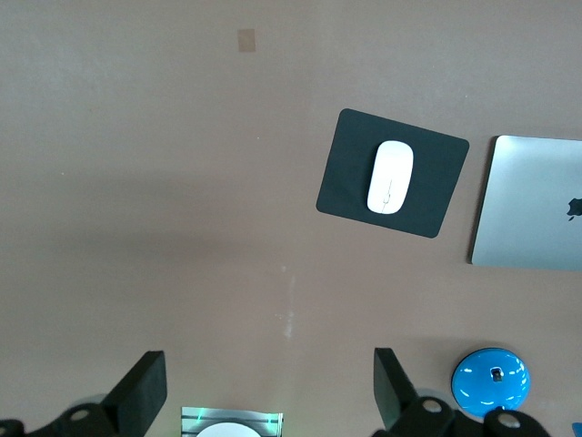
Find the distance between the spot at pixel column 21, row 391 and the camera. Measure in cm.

65.0 cm.

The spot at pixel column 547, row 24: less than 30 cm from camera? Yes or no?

No.

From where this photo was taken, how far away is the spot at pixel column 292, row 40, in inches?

19.7 in.

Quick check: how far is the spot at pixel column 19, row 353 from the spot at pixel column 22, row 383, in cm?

6.4 cm.

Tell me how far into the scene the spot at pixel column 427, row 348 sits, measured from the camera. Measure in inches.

25.0 in.

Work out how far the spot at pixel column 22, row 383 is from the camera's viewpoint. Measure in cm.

64.5 cm.

